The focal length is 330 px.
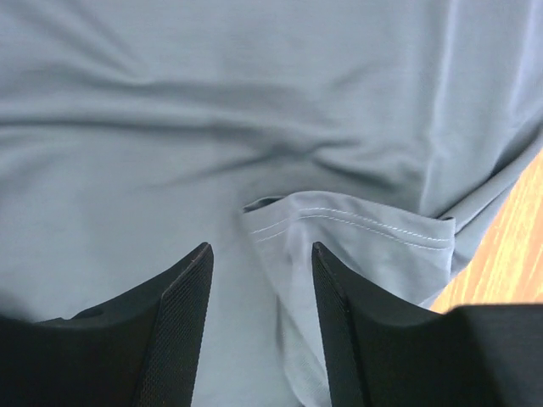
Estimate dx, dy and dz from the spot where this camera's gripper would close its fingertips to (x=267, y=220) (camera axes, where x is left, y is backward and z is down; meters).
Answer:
(-0.002, -0.065, -0.010)

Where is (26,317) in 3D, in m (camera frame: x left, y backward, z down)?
(0.155, -0.206, 0.070)

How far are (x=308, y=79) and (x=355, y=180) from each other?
0.070 metres

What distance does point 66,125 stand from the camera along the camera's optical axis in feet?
0.579

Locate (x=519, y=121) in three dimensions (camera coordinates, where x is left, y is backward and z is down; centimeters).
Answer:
(-16.7, -22.4, -5.7)

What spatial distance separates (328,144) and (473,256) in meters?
0.152

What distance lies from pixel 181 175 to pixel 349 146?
10.5 cm

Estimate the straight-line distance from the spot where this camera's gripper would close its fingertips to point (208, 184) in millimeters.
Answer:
70

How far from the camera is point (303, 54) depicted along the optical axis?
0.616ft

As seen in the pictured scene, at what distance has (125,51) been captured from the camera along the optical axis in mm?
172

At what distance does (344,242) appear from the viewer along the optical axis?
22.7 cm

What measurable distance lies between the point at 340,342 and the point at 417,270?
148 millimetres

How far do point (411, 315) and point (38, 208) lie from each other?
0.203 metres

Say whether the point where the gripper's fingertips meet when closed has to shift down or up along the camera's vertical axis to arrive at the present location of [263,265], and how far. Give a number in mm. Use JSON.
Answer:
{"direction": "down", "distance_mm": 21}

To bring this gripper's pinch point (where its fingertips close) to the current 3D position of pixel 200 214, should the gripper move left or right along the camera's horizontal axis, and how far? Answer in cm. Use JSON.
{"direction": "left", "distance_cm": 3.9}

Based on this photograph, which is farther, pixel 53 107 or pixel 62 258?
pixel 62 258

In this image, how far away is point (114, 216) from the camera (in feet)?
0.646

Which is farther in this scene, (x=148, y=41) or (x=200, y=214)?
(x=200, y=214)

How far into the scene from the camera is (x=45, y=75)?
0.551 feet

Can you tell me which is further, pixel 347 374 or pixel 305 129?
pixel 305 129

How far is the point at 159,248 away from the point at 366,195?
13.8 centimetres

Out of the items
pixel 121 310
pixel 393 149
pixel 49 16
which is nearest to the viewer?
pixel 121 310

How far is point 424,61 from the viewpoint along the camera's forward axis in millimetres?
201

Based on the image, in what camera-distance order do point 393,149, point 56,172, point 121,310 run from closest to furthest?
point 121,310, point 56,172, point 393,149

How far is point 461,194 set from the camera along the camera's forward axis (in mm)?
234

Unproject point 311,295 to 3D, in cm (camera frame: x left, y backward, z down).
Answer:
(-2.7, -23.7, 6.4)

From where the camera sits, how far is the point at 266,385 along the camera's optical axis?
257 mm
